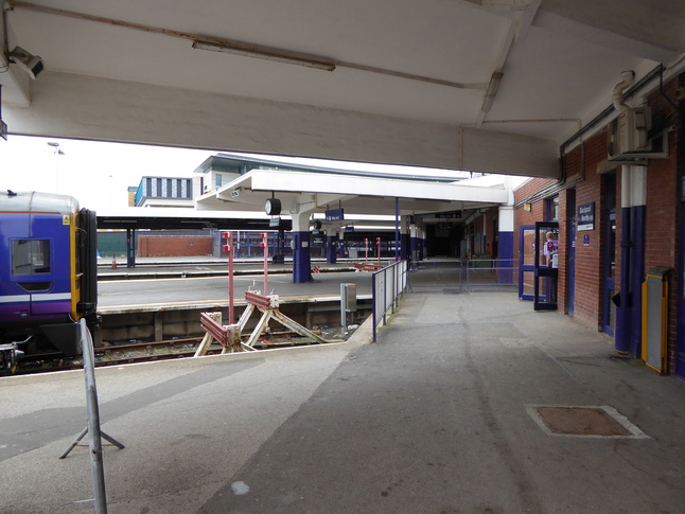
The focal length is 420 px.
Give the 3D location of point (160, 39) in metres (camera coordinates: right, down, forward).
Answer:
(-1.79, -2.14, 4.12)

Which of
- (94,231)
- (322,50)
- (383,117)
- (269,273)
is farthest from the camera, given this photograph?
(269,273)

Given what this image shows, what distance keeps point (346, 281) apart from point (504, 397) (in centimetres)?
1537

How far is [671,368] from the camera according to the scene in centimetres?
512

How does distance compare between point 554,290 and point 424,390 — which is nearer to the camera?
point 424,390

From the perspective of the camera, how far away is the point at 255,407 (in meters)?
4.68

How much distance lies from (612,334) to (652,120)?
3.71 metres

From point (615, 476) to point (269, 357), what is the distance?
202 inches

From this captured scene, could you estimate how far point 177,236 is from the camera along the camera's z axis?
5000 centimetres

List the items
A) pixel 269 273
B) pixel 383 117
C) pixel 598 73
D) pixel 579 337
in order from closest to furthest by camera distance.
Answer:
pixel 598 73, pixel 383 117, pixel 579 337, pixel 269 273

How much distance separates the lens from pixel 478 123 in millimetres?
6621

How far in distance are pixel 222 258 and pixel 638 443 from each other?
45069 mm

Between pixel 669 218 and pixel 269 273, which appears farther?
pixel 269 273

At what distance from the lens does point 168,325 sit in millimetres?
13438

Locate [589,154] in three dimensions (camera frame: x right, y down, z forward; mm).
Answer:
(4562, -1903, 7742)

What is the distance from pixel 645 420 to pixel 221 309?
1220cm

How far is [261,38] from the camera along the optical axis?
13.5ft

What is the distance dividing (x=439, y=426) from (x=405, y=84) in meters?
3.95

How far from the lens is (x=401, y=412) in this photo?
4.33m

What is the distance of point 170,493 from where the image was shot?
3.00 m

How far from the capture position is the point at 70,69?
4.71 m

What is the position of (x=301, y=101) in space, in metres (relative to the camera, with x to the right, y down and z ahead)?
(-0.55, -2.12, 5.69)

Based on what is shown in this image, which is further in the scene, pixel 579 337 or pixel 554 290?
pixel 554 290
